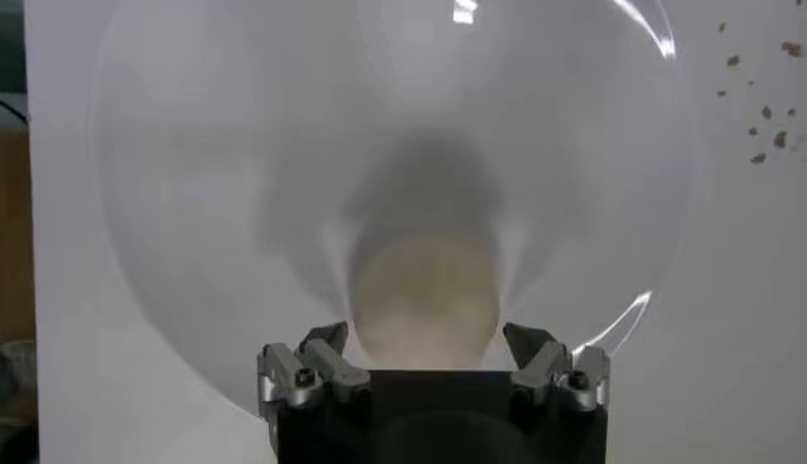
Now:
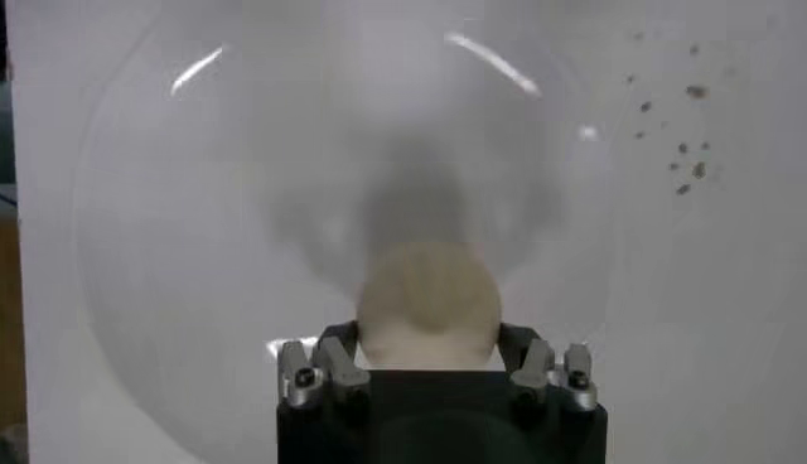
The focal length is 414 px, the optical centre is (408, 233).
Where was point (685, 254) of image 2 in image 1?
[752, 230]
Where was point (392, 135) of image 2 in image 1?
[452, 70]
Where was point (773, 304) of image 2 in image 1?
out of view
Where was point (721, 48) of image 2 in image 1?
out of view
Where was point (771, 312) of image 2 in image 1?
out of view
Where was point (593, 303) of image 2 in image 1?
[651, 274]
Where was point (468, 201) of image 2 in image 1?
[528, 152]
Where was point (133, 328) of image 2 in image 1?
[154, 263]
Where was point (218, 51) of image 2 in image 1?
out of view
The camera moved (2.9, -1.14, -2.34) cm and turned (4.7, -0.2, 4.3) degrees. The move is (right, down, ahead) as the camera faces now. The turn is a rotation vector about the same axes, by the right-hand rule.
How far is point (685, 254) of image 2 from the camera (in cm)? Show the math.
In image 1: (752, 230)
Lens distortion: small
Corrected for the turn = (752, 230) rotated by (-4.7, 0.2, -4.3) degrees = (755, 238)
Shift in x = 755 - 685 = 70 px
Pixels from centre = 755 - 408 = 347 px
Depth = (focal length * move right - pixels from centre * move ahead) / shift = (414 * 2.9 - 347 * (-2.34)) / 70 = (1200.6 - (-811.98)) / 70 = 2012.58 / 70 = 28.8 cm
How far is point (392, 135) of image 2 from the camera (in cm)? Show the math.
In image 1: (452, 70)
Lens distortion: small
Corrected for the turn = (452, 70) rotated by (-4.7, 0.2, -4.3) degrees = (441, 105)
Shift in x = 441 - 392 = 49 px
Pixels from centre = 441 - 408 = 33 px
Depth = (focal length * move right - pixels from centre * move ahead) / shift = (414 * 2.9 - 33 * (-2.34)) / 49 = (1200.6 - (-77.22)) / 49 = 1277.82 / 49 = 26.1 cm
